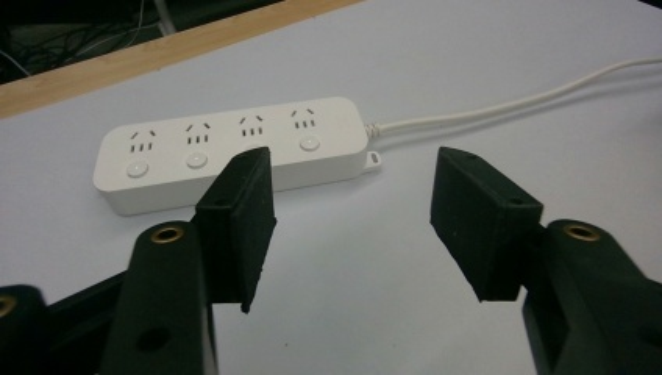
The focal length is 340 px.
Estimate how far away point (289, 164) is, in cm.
24.9
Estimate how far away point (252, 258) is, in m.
0.088
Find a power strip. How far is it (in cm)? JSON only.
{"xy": [161, 160], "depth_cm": 24.9}
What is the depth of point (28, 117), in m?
0.326
